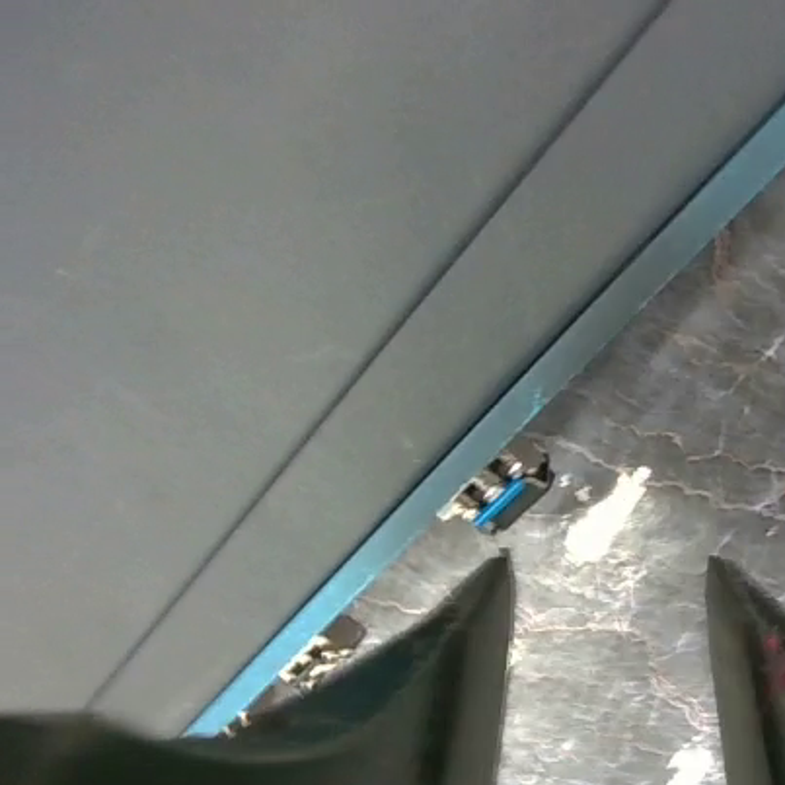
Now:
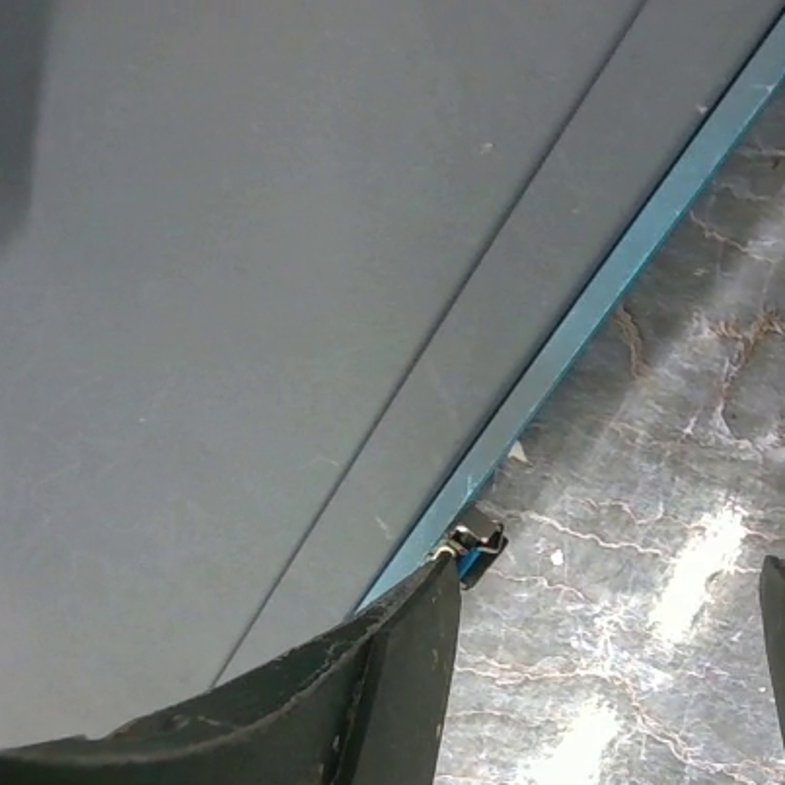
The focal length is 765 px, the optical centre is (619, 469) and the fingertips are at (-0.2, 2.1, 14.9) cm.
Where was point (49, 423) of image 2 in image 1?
out of view
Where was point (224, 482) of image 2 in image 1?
[186, 369]
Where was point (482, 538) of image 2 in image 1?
[529, 469]
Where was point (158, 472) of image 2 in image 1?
[87, 347]
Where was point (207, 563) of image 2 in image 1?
[154, 477]
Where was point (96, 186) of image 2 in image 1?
out of view
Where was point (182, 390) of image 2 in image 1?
[128, 234]
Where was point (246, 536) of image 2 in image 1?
[212, 445]
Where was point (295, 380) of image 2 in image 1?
[298, 234]
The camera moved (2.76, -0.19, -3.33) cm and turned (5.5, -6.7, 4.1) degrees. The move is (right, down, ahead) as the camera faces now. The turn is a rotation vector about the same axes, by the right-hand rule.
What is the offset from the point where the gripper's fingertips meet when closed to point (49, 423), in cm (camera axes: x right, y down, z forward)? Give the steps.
In image 1: out of view, so can't triangulate
Depth by eye ≈ 15.1 cm
Right of the camera = (x - centre x) * depth / focal length = (49 - 619) * 15.1 / 765 = -11.3 cm
Down from the camera = (y - centre y) * depth / focal length = (423 - 469) * 15.1 / 765 = -0.9 cm
Offset = (right, down, depth) - fingertips = (-11.3, -0.9, 15.1) - (-0.2, 2.1, 14.9) = (-11.1, -3.0, 0.2) cm
Would the fingertips close on that exact spot? no
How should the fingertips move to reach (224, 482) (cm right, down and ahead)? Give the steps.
In image 1: (186, 369)
Lens distortion: small
Corrected for the turn = (186, 369) rotated by (-5.5, 6.7, -4.1) degrees = (296, 473)
Disparity in x = 296 - 224 = 72 px
Pixels from centre = 296 - 619 = -323 px
Depth = (focal length * move right - pixels from centre * move ahead) / disparity = (765 * 2.76 - (-323) * (-3.33)) / 72 = (2111.4 - 1075.59) / 72 = 1035.81 / 72 = 14.4 cm
Right of the camera = (x - centre x) * depth / focal length = (224 - 619) * 14.4 / 765 = -7.4 cm
Down from the camera = (y - centre y) * depth / focal length = (482 - 469) * 14.4 / 765 = 0.2 cm
Offset = (right, down, depth) - fingertips = (-7.4, 0.2, 14.4) - (-0.2, 2.1, 14.9) = (-7.2, -1.9, -0.5) cm
Would the fingertips close on that exact spot? no
